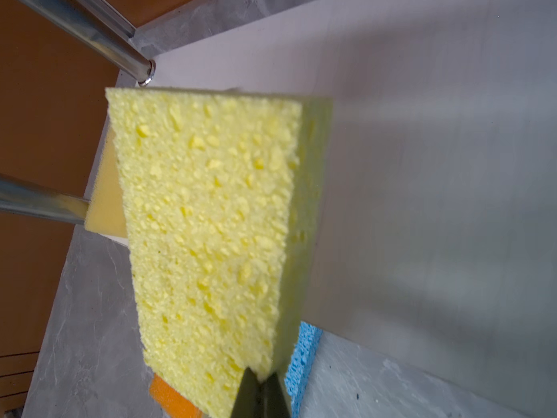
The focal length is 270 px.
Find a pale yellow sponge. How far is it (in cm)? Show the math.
Pixel: (213, 242)
Edge pixels: (199, 409), (219, 92)
Size in pixels = √((219 - 199)² + (409 - 92)²) = 318 px
Physical size ≈ 10.7 cm
Depth = focal length × physical size / size in pixels = 270 × 10.7 / 318 = 9.1 cm
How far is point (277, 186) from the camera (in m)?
0.068
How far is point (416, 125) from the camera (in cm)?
13.6
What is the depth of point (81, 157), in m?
0.526
